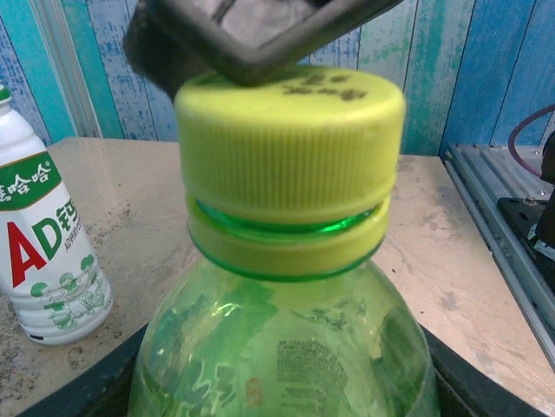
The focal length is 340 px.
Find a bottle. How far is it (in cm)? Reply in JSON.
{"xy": [55, 284], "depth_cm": 23.6}
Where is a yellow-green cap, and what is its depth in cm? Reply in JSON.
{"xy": [299, 148], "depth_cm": 4.9}
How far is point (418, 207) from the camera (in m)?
0.431
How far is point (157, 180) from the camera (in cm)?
50.8
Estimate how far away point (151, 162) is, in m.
0.562
